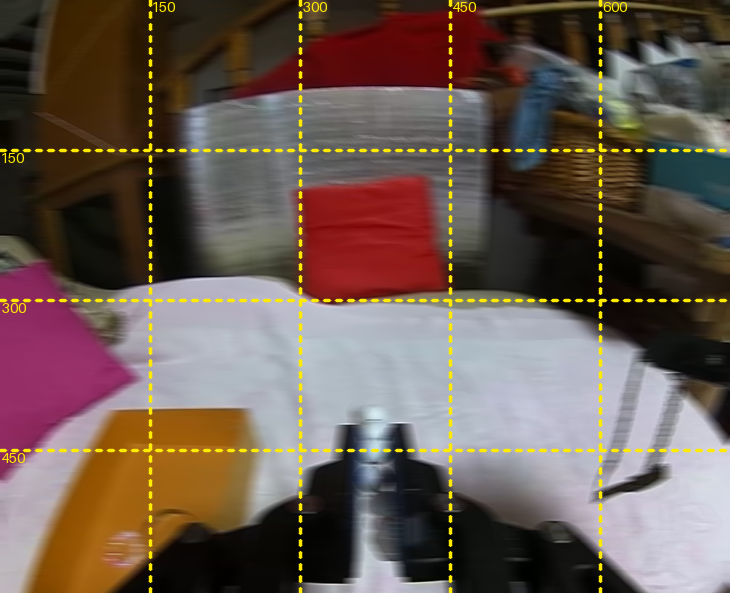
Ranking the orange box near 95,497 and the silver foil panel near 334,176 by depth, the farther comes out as the silver foil panel.
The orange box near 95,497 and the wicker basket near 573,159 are 105.6 cm apart.
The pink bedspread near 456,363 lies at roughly 55.0 cm from the camera.
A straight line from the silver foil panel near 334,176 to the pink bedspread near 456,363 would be 76.2 cm long.
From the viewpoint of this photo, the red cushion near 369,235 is 99.8 cm away.
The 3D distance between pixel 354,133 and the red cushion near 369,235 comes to 34.2 cm.
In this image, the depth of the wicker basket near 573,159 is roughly 69.2 cm.
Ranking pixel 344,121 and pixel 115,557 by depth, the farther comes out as pixel 344,121.
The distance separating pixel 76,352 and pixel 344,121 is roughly 94.4 cm.
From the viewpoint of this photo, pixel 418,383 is 50.4 cm away.
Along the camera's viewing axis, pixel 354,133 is 103.6 cm out.
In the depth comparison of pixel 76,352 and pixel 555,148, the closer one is pixel 76,352.
